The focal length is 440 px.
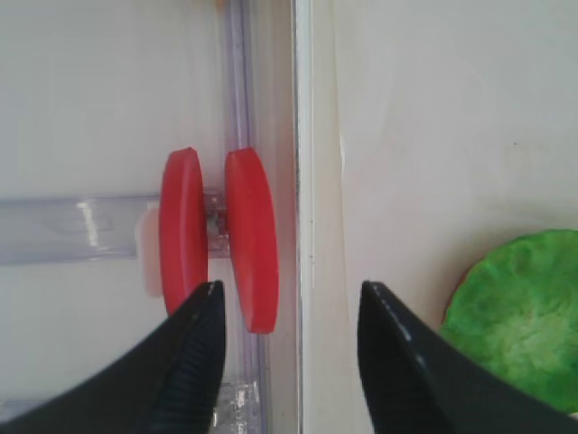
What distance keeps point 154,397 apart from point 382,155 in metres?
0.192

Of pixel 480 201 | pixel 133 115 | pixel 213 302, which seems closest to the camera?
pixel 213 302

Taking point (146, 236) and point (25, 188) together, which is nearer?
point (146, 236)

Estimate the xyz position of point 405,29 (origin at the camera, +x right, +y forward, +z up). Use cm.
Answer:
(5.8, 22.4, 8.4)

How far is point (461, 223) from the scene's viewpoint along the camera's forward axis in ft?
0.815

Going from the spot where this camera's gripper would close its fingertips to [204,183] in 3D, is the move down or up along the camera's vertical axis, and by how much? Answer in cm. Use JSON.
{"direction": "up", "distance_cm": 3.5}

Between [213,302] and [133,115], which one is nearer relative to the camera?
[213,302]

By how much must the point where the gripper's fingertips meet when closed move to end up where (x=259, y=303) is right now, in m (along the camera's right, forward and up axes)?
(-0.012, 0.040, -0.011)

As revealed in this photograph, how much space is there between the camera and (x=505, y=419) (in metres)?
0.061

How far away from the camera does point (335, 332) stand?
25.8 centimetres

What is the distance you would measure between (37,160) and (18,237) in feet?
0.137

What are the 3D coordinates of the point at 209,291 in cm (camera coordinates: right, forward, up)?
(-1.9, 10.6, -2.3)

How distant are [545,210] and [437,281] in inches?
2.81

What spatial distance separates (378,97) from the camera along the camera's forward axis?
230 millimetres

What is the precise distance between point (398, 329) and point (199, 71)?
17.2cm

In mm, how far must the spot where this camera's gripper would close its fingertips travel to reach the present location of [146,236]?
84

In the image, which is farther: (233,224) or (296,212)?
(296,212)

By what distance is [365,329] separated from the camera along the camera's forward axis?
0.110 m

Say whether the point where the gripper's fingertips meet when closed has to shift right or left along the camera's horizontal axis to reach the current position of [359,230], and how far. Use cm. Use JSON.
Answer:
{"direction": "right", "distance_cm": 3.8}

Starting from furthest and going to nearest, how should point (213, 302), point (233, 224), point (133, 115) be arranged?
point (133, 115) → point (233, 224) → point (213, 302)

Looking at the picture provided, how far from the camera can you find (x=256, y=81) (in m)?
0.224

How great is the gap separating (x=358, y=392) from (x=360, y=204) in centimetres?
11.6

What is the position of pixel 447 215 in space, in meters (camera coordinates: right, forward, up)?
(0.088, 0.247, -0.010)

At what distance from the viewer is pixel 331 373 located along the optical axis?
0.864 ft

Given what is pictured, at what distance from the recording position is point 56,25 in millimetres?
212

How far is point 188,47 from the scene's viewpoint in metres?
0.218

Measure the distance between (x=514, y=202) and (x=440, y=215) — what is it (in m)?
0.042
